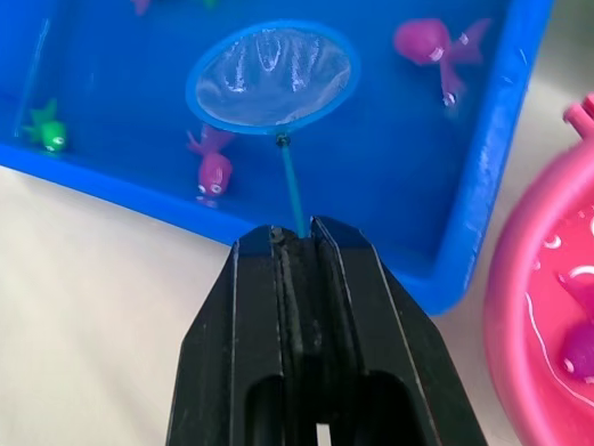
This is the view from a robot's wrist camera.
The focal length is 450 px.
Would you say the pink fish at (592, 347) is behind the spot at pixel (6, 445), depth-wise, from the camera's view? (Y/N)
N.

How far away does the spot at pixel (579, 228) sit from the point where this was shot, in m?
0.171 m.

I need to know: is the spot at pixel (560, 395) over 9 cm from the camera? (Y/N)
Y.

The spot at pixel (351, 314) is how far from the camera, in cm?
6.4 cm.

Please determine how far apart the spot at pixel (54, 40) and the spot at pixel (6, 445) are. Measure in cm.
27.1 cm.

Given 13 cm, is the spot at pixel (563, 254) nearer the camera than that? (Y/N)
N.

